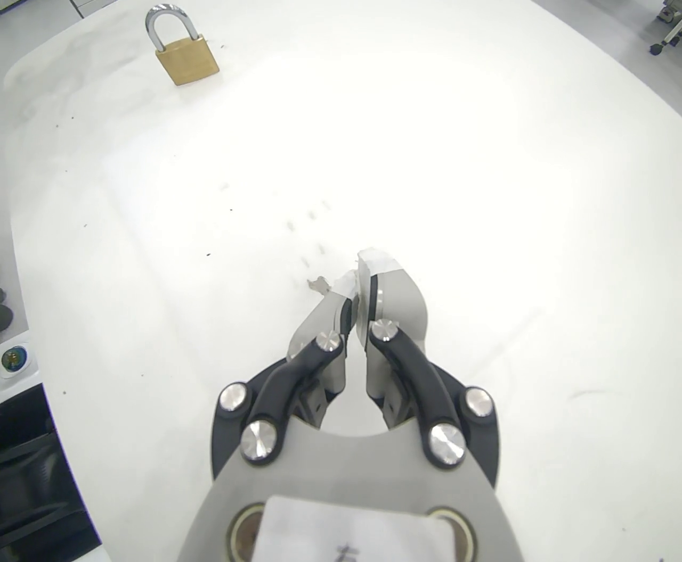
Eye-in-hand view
Prompt: Straight-line distance, the spot at (88, 120) to the padlock at pixel (187, 58), in mm? Format: JSON
Response: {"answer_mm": 123}

Prompt: Could you estimate how far the padlock at pixel (187, 58) is from the camera, in mm? Format: JSON
Response: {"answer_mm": 220}

Prompt: Judging from the image, how far is the spot at (489, 220) from the spot at (482, 289), in mm? Format: JSON
Response: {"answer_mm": 52}

Prompt: depth check: the spot at (482, 289) beyond the spot at (310, 41)? Format: JSON
Response: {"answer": false}

Prompt: Please tell me the depth of the spot at (388, 156) as seen from the camera. Measure in mm. Format: JSON
Response: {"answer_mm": 202}

Prompt: The spot at (232, 96) — depth, in mm? Format: JSON
Response: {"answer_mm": 230}

Prompt: Check: the spot at (442, 413) nearer than 90 millimeters to camera? Format: JSON
Response: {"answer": true}

